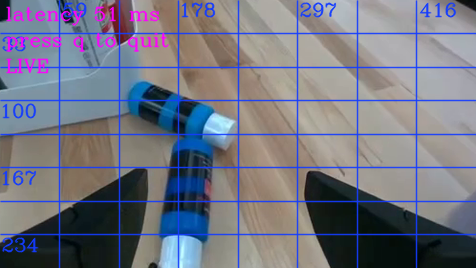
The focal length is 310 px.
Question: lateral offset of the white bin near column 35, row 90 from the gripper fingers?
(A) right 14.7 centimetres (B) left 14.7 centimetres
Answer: (B)

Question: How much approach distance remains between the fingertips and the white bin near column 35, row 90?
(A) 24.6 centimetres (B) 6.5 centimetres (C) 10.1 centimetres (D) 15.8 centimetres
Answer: (D)

